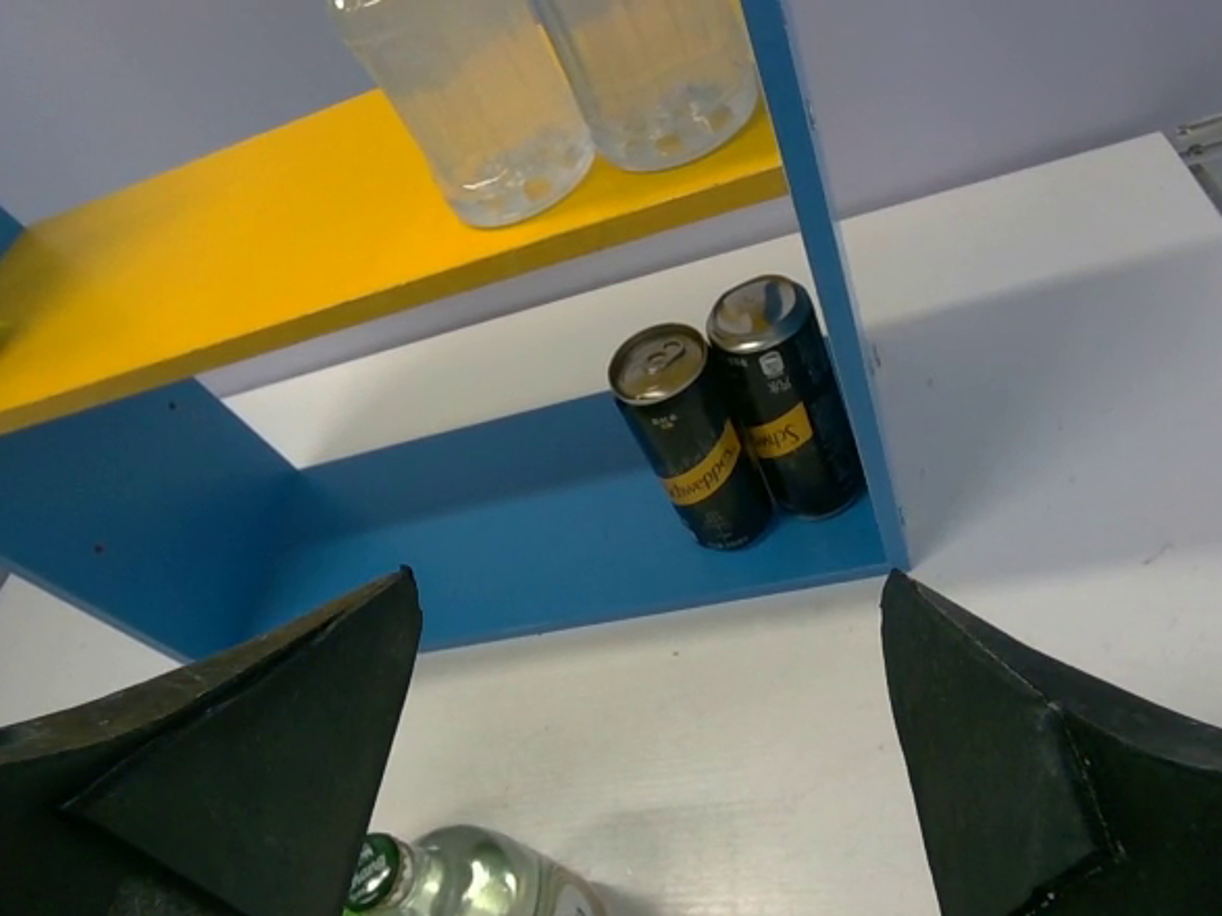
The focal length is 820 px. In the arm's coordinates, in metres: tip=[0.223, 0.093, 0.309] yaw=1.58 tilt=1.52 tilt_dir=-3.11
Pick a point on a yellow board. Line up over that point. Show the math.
Yellow board: pixel (309, 230)
Where the gripper would land: (894, 909)
Gap right in the picture ~ -0.190 m
Gap up in the picture ~ 0.246 m
Picture right, in the arm's axes = (cos(yaw), sin(yaw)) = (cos(1.58), sin(1.58)) = (-0.009, 1.000)
Picture up, in the arm's axes = (-sin(yaw), cos(yaw)) = (-1.000, -0.009)
Move = gap right * picture right + gap up * picture up = -0.190 * (-0.009, 1.000) + 0.246 * (-1.000, -0.009) = (-0.244, -0.192) m
Goal = tip + move = (0.223, 0.093) + (-0.244, -0.192) = (-0.021, -0.099) m
Length of the move = sqrt((-0.244)**2 + (-0.192)**2) = 0.310 m
Lined up before the move (within 0.02 m)? 0.310 >= 0.02, so no
